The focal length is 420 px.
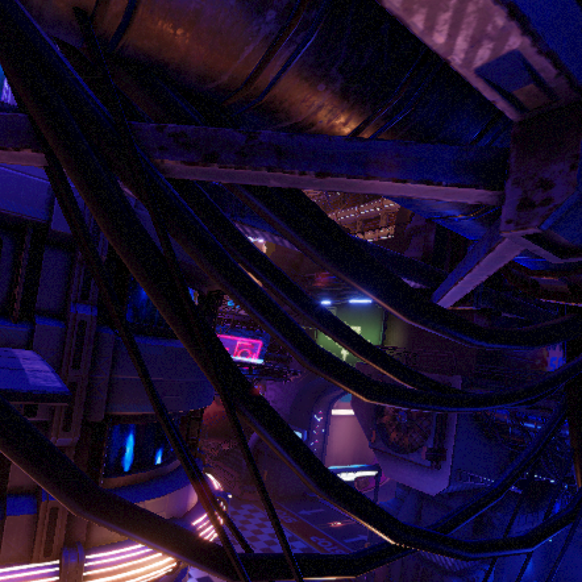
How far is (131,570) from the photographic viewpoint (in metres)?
6.71

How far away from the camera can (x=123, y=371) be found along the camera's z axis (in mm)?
7367

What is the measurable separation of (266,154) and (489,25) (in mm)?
686

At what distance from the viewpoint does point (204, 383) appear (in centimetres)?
929

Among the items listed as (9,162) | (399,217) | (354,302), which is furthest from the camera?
(399,217)

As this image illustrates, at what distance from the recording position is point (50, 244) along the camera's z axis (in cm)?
721

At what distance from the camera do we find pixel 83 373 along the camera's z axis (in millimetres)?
6699

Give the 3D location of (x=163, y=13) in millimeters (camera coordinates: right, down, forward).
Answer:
(-378, -806, 1357)

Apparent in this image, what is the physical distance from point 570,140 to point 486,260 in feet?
3.05

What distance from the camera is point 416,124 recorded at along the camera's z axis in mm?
1816

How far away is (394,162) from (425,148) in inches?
4.2

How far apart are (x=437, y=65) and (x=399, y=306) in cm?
118

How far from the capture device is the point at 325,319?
228cm

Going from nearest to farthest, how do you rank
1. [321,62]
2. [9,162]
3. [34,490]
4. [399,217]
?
[321,62] → [9,162] → [34,490] → [399,217]

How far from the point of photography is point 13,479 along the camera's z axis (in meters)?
6.59

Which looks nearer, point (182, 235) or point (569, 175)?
point (569, 175)

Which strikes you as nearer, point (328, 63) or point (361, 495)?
point (328, 63)

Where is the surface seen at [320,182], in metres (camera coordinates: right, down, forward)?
(0.10, -0.35, 1.47)

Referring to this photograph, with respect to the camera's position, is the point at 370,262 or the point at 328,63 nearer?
the point at 328,63

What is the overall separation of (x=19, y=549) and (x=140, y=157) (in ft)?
24.6

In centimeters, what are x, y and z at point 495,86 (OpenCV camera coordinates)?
(55, -54, 122)

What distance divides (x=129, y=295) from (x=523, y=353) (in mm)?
29205

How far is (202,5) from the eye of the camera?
4.41 ft
